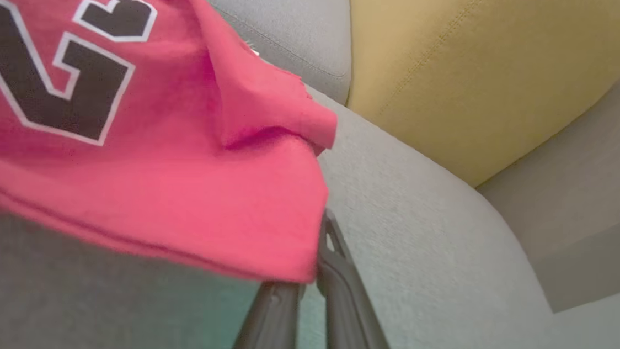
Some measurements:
Is point (184, 30) nearer than 230 mm to the camera or not? Return JSON.

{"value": true}

depth of point (458, 255)
(Unit: mm) Return JSON.

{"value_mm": 254}

Need depth of point (79, 310) from the camera. (Unit: mm) Return JSON.

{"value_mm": 98}

From the camera, how far is point (378, 275) in mm? Return JSON.

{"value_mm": 184}

